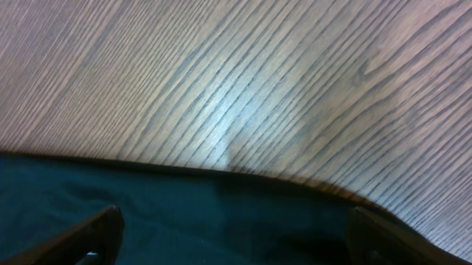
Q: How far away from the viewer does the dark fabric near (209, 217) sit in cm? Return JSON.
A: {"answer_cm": 22.2}
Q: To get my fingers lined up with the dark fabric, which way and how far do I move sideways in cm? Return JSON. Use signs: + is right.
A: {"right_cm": -2.4}
